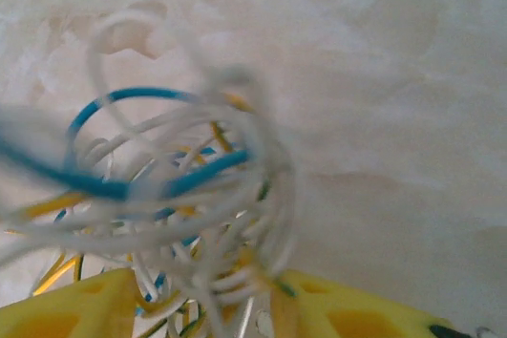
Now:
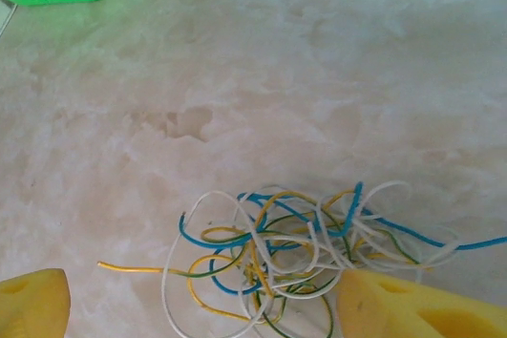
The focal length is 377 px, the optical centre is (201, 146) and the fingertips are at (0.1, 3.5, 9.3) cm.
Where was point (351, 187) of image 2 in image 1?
[418, 139]
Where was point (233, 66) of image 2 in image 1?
out of view
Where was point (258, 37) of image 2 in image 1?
out of view
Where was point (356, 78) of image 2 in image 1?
out of view
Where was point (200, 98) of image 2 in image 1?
out of view
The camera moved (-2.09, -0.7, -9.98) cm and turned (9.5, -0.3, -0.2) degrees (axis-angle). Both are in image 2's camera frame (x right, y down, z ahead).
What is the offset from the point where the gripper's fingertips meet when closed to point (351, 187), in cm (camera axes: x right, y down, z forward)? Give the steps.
Same point in image 1: (418, 139)
Lens distortion: small
Without the rotation = (418, 139) rotated by (-9.5, 0.3, 0.2) degrees = (423, 203)
Parallax in x = 423 - 351 = 72 px
Pixels from centre = 423 - 201 = 222 px
Depth = (focal length * move right - pixels from centre * move ahead) / parallax = (377 * (-2.09) - 222 * (-9.98)) / 72 = (-787.93 - (-2215.56)) / 72 = 1427.63 / 72 = 19.8 cm
Right of the camera = (x - centre x) * depth / focal length = (351 - 201) * 19.8 / 377 = 7.9 cm
Down from the camera = (y - centre y) * depth / focal length = (187 - 146) * 19.8 / 377 = 2.2 cm
From the fingertips = (right, down, depth) - fingertips = (7.9, 2.2, 19.8) - (0.1, 3.5, 9.3) = (7.8, -1.3, 10.5) cm
Would the fingertips close on that exact spot? no
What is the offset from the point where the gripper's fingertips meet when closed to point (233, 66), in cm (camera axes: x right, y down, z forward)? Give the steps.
Same point in image 1: out of view, so can't triangulate
Depth by eye: about 27.2 cm
Right of the camera = (x - centre x) * depth / focal length = (233 - 201) * 27.2 / 377 = 2.3 cm
Down from the camera = (y - centre y) * depth / focal length = (66 - 146) * 27.2 / 377 = -5.8 cm
From the fingertips = (right, down, depth) - fingertips = (2.3, -5.8, 27.2) - (0.1, 3.5, 9.3) = (2.2, -9.3, 17.9) cm
Would the fingertips close on that exact spot? no
